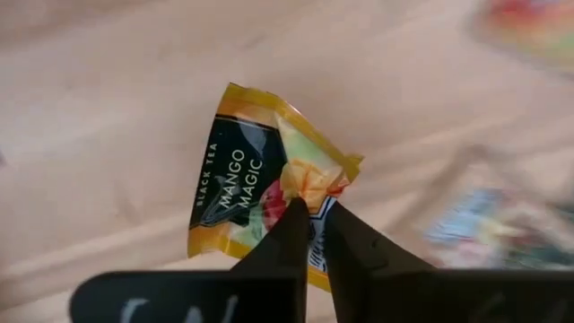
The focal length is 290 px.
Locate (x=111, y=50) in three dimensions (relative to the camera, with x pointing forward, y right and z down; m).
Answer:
(0.116, -0.072, -0.046)

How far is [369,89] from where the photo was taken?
0.407 ft

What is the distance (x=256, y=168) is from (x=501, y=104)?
113 millimetres

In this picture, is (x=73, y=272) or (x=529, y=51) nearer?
(x=529, y=51)

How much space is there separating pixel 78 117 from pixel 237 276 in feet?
0.408

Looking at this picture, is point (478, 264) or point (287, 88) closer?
point (287, 88)

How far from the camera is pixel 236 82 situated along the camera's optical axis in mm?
122

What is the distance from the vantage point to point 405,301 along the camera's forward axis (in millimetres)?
45

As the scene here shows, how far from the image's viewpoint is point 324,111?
4.97 inches

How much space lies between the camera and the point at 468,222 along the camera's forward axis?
0.138 metres

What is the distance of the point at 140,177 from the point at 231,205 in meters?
0.056

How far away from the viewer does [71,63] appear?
0.117m

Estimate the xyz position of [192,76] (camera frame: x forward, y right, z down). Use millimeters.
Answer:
(120, -40, -36)

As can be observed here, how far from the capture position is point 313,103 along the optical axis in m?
0.125

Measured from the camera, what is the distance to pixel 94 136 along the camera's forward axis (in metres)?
0.126

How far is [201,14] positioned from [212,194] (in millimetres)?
71

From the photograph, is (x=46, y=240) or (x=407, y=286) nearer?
(x=407, y=286)
